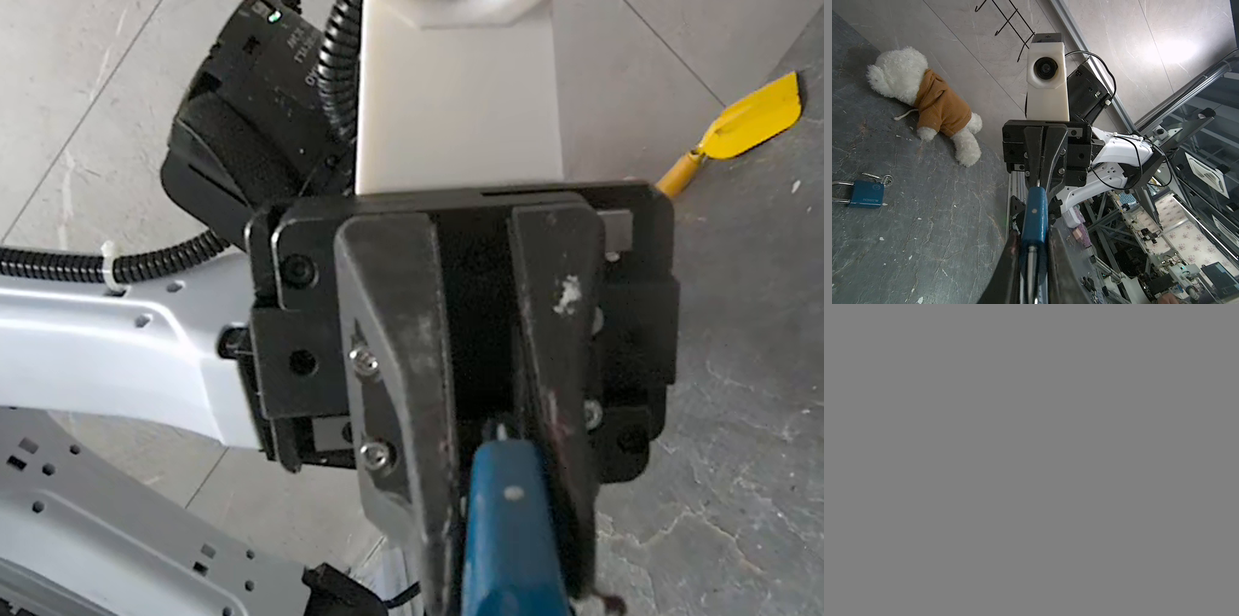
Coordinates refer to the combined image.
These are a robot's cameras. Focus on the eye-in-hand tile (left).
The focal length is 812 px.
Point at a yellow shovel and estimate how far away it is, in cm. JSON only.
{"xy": [754, 117], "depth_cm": 66.2}
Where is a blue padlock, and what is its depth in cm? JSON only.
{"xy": [512, 588], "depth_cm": 9.7}
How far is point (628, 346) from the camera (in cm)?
19.5
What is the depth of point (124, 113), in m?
0.681
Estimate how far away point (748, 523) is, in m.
0.439
